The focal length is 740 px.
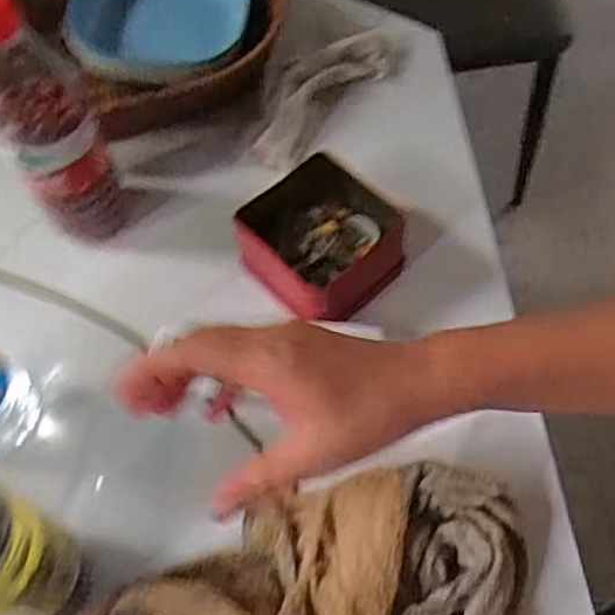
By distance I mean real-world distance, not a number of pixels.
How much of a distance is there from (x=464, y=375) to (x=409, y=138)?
1.170 ft

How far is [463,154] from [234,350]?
38.0 centimetres

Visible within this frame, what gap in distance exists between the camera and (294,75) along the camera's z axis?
2.167 feet

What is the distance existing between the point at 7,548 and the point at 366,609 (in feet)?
0.612

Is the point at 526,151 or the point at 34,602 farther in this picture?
the point at 526,151

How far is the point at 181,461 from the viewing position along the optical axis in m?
0.513

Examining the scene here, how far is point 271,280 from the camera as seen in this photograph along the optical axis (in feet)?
1.766

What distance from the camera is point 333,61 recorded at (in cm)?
68.1

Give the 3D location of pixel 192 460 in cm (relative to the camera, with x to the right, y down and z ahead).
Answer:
(-7.7, 10.2, 51.1)

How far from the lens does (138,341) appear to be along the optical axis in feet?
1.837

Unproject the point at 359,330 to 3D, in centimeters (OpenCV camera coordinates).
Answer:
(3.7, 1.6, 51.6)

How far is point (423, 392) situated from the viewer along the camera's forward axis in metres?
0.331

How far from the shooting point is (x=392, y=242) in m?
0.532

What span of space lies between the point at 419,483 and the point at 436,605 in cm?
6.7

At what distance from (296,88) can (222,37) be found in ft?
0.440

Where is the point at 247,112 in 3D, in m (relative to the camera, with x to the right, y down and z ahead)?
(-0.053, -0.173, 0.654)

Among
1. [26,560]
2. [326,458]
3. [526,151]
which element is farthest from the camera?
[526,151]

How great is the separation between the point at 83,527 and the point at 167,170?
1.000 ft

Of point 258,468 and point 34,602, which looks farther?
point 34,602

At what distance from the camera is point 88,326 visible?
0.566m

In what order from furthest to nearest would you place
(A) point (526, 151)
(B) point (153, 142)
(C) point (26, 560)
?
1. (A) point (526, 151)
2. (B) point (153, 142)
3. (C) point (26, 560)

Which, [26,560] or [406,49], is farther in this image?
[406,49]

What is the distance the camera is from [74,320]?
0.571m
